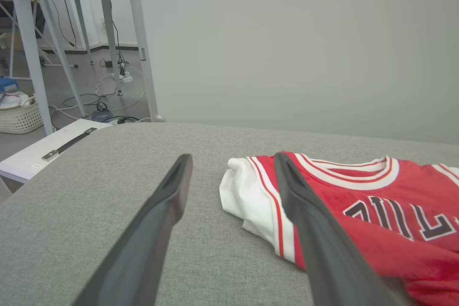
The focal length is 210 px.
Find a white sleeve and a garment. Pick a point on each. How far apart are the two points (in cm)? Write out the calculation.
White sleeve: at (244, 199), depth ≈ 21.3 cm
Garment: at (414, 211), depth ≈ 19.7 cm
Gap across the image ≈ 16.8 cm
Depth gap = 21.3 − 19.7 = 1.6 cm
Distance = √(gap across the image² + depth gap²) = √(16.8² + 1.6²) = 16.9 cm
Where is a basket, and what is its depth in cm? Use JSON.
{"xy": [18, 119], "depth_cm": 97.6}
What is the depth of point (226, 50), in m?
0.557
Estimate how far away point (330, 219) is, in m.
0.067
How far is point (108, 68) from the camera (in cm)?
200.1
